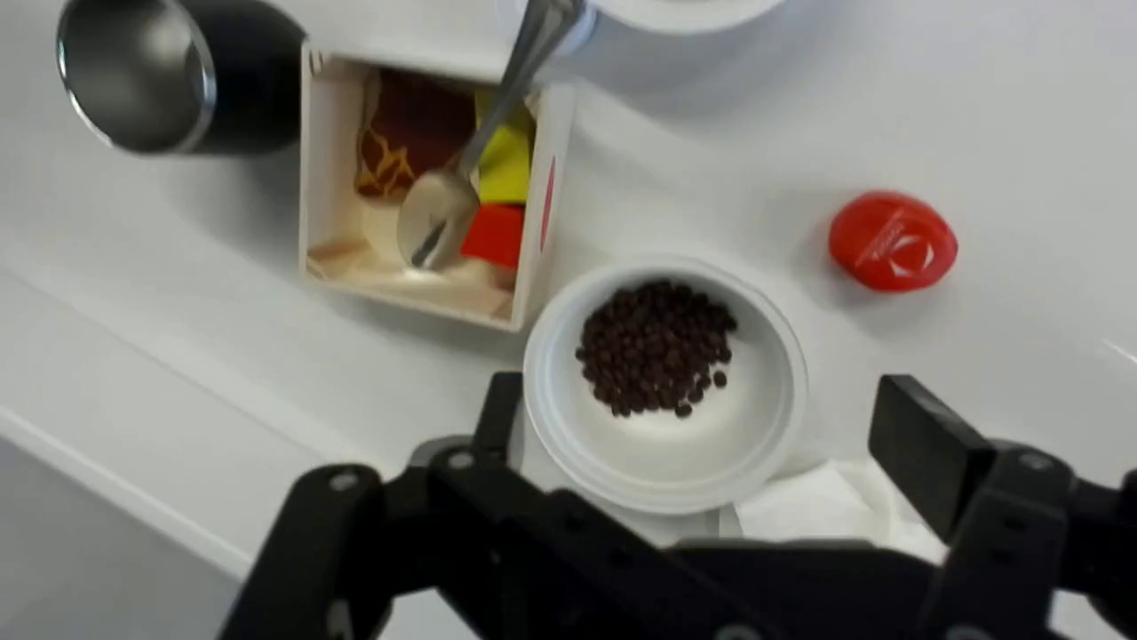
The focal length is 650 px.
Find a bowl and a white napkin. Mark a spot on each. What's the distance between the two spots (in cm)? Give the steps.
Bowl: pixel (661, 463), depth ≈ 40.1 cm
White napkin: pixel (835, 500), depth ≈ 39.5 cm
Gap across the image ≈ 10.7 cm
Depth gap = 40.1 − 39.5 = 0.6 cm
Distance = √(gap across the image² + depth gap²) = √(10.7² + 0.6²) = 10.7 cm
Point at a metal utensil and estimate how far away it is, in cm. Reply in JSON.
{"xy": [440, 205], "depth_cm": 36.0}
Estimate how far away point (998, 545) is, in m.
0.09
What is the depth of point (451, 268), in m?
0.40
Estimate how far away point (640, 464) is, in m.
0.40
